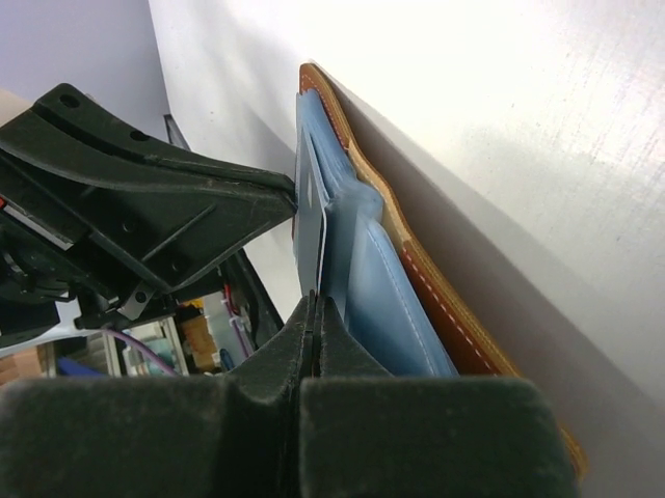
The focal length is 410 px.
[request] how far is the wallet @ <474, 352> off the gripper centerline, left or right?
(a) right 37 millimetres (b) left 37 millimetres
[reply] (a)
